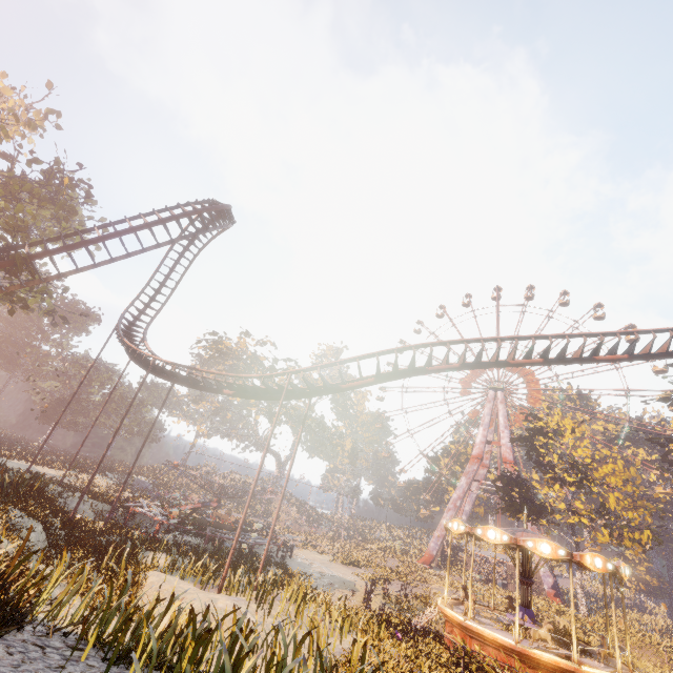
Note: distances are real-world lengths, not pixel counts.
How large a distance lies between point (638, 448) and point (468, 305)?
1460 inches

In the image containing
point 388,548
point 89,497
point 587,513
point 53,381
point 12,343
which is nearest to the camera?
point 89,497

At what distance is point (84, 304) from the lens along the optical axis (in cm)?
6744

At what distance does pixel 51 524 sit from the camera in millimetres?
14648

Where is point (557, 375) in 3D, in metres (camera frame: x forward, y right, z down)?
(52.09, 34.27, 6.10)

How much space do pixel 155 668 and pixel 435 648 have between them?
15.0m

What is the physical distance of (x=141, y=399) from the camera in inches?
2913

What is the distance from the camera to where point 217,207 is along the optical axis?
23844mm

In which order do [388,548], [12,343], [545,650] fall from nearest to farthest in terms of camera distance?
[545,650] < [388,548] < [12,343]

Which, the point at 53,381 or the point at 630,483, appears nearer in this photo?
the point at 630,483

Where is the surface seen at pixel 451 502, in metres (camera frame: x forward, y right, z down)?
(47.97, 16.41, 23.61)

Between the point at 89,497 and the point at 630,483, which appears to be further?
the point at 630,483

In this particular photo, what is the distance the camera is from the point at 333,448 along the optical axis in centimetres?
7100

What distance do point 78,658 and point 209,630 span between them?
2468 millimetres

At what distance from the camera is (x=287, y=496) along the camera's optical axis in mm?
57875

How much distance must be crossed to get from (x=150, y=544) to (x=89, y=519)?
173 inches

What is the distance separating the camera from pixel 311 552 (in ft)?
98.4

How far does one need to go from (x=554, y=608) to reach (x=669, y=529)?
138 feet

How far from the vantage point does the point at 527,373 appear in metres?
54.5

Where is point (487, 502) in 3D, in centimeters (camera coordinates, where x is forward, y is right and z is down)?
(5922, 2656, 2915)

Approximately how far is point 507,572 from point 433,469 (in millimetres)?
26920

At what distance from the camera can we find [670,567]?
51812 millimetres
